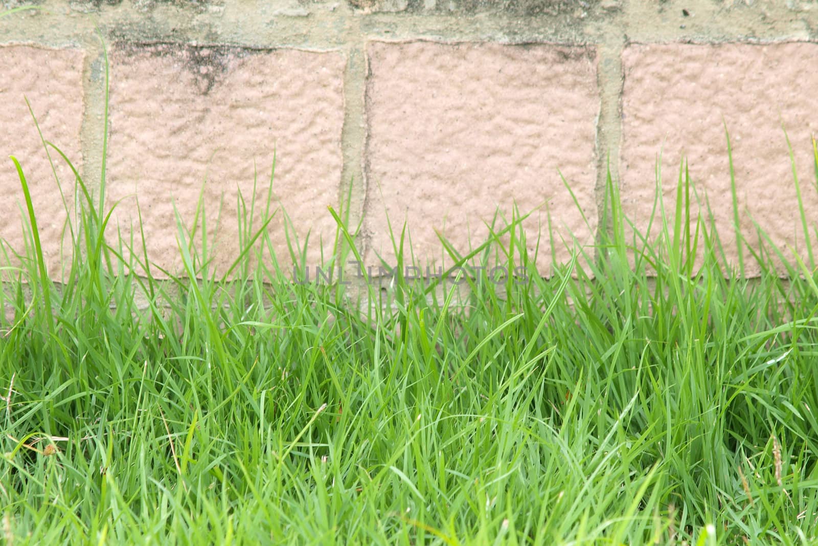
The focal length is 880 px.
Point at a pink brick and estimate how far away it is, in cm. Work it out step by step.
Position in the image: (226, 142)
Edge pixels: (111, 135), (340, 148)
Apparent span = √((340 − 111)² + (148 − 135)²) = 229 px
Real span ≈ 15.0 cm
Depth = focal length × real span / apparent span = 880 × 15.0 / 229 = 57.6 cm
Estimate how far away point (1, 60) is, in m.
0.57
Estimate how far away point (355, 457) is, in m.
0.46
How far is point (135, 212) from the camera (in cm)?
58.0
